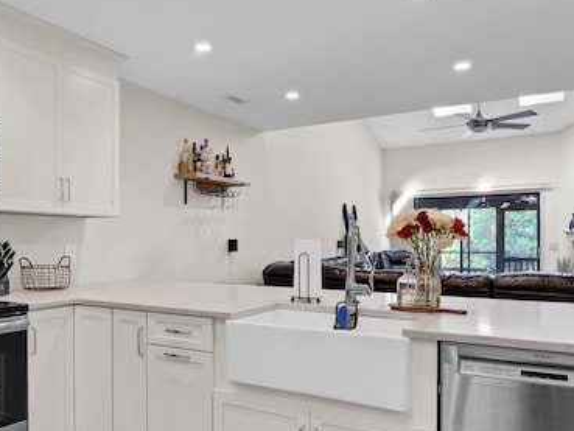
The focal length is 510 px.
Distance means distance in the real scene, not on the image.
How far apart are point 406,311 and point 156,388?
3.87 ft

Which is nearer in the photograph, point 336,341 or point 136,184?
point 336,341

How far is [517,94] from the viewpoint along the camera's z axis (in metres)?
4.38

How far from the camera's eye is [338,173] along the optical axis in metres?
8.17

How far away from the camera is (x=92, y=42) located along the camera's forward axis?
10.1ft

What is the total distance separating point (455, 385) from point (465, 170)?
879 centimetres

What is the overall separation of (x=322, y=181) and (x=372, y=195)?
2714mm

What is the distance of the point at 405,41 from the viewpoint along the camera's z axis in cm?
324

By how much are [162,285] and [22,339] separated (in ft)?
3.68

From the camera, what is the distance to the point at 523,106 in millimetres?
8492

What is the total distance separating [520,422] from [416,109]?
3.63 m

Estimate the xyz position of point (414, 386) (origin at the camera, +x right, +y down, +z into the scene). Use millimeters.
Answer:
(431, 588, 1771)

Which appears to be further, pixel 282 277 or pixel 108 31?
pixel 282 277

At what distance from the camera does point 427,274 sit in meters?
2.21

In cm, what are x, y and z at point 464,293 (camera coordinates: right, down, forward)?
(125, 56, 376)

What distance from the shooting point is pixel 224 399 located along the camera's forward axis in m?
2.11

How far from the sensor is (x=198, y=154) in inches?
174

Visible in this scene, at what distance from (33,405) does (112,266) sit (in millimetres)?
1411

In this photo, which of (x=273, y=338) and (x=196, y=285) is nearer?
(x=273, y=338)

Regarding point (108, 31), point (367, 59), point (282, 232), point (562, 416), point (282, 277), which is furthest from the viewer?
point (282, 232)

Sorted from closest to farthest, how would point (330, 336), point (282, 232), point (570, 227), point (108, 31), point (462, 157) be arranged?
point (330, 336) < point (108, 31) < point (282, 232) < point (570, 227) < point (462, 157)

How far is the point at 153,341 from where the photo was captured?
232 cm

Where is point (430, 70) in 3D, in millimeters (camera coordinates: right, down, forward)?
(987, -1005, 3784)
